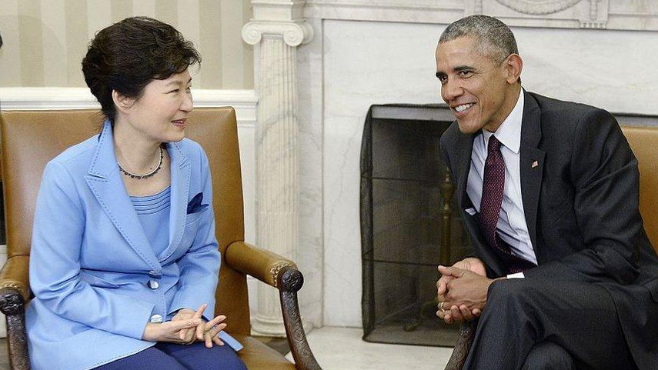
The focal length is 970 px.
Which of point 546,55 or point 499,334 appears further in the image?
point 546,55

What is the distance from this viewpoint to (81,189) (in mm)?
2304

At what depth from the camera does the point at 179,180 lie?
7.97ft

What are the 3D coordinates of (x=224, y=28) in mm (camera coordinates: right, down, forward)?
(-443, -661, 4097)

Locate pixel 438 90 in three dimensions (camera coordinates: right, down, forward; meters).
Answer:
(0.45, -0.39, 3.99)

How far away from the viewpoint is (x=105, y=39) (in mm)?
2313

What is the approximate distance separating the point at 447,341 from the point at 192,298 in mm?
1872

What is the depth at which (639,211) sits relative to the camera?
8.32 ft

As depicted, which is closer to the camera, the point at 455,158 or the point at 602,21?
the point at 455,158

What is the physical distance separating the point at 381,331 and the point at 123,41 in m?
2.21

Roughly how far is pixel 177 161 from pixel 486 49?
2.79ft

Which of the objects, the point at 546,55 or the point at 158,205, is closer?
the point at 158,205

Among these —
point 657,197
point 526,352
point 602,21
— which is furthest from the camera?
point 602,21

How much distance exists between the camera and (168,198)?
7.99 ft

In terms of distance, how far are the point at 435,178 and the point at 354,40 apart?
26.3 inches

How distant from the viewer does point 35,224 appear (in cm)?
231

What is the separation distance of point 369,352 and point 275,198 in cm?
75

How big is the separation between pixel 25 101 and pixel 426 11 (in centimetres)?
170

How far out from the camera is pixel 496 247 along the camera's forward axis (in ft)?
8.37

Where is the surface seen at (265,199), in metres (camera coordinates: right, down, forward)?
(-0.27, 0.06, 4.03)

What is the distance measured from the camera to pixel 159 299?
93.7 inches

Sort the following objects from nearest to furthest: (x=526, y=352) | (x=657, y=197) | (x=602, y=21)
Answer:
(x=526, y=352) → (x=657, y=197) → (x=602, y=21)

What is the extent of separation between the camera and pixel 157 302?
237 cm
